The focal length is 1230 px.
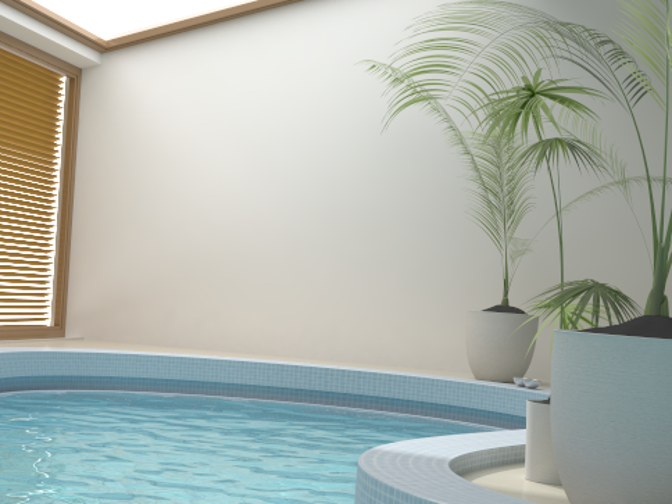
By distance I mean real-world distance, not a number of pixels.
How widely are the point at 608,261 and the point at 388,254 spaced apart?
7.11ft

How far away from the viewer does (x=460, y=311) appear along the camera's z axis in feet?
41.8

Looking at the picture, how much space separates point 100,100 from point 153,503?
9.02m

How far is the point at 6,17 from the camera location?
37.5 feet

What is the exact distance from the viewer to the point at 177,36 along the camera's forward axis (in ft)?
44.3

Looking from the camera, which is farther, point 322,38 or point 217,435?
point 322,38

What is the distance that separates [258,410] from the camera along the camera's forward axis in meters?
9.75

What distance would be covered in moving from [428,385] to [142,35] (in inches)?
217

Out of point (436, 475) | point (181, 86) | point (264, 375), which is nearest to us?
point (436, 475)

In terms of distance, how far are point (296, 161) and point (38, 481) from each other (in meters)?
7.92

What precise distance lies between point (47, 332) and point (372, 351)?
353 cm

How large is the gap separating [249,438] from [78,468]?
1992 millimetres

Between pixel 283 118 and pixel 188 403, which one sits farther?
pixel 283 118

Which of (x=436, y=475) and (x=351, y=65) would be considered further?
(x=351, y=65)

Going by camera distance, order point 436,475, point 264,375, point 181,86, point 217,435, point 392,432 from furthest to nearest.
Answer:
point 181,86
point 264,375
point 392,432
point 217,435
point 436,475

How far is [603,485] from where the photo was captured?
13.4ft

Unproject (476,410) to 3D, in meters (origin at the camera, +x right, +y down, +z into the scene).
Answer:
(1.13, 1.29, 10.09)

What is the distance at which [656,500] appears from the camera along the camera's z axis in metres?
4.05

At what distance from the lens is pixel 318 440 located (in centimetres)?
805

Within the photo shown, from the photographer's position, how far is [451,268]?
42.0 ft

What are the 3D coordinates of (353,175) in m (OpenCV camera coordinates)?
(0.17, -0.79, 13.04)

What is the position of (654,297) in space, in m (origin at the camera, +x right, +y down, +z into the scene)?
(1.07, 0.16, 4.32)

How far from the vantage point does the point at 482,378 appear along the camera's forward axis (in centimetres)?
1160
